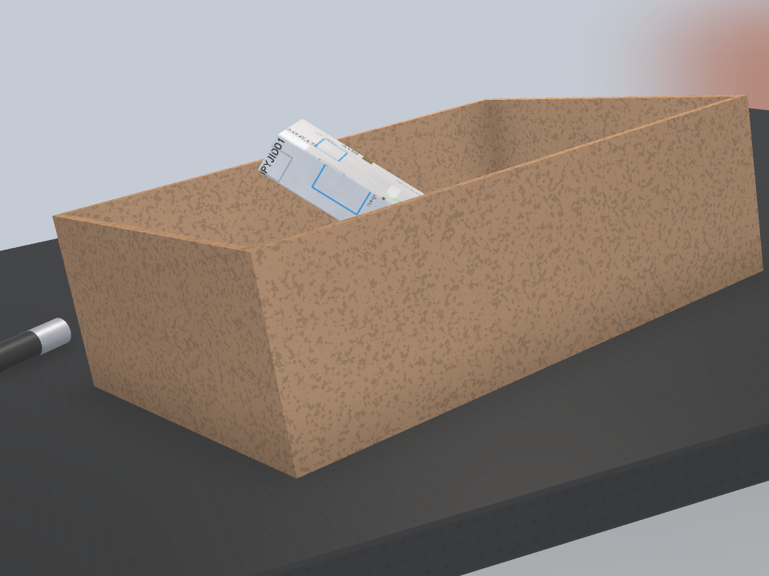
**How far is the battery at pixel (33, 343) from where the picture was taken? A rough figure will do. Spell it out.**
Nine hundred six millimetres.

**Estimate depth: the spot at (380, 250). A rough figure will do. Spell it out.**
Six hundred twenty-nine millimetres.

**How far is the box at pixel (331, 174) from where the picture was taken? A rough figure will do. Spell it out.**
Seven hundred forty-one millimetres.

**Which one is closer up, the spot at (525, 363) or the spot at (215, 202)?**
The spot at (525, 363).

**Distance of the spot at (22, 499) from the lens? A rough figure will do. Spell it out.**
Six hundred fifty millimetres.

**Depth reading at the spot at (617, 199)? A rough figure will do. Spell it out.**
Seven hundred twenty-eight millimetres.

